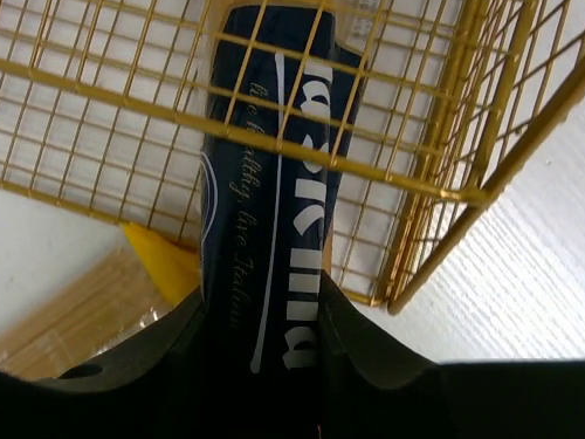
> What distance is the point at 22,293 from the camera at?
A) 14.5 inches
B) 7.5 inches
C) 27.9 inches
B)
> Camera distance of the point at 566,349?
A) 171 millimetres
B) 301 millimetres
A)
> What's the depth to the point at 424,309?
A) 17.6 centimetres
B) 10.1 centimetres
A)
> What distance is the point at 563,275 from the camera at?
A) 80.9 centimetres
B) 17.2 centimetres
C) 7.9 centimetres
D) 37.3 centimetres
B)
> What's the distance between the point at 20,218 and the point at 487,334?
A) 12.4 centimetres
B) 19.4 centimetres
B)
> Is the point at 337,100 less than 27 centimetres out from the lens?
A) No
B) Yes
B)
